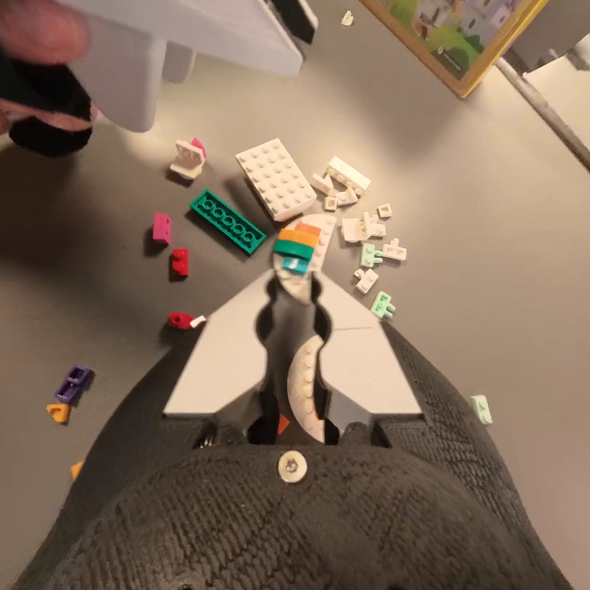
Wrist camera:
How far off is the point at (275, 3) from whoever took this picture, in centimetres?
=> 8.2 centimetres.
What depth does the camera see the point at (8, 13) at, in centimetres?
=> 6.4 centimetres.
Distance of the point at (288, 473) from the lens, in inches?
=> 2.1 inches.
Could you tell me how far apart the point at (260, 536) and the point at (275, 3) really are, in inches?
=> 5.6 inches.
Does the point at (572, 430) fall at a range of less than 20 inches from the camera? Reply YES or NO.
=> YES.
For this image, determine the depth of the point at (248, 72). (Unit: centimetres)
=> 19.0 centimetres.
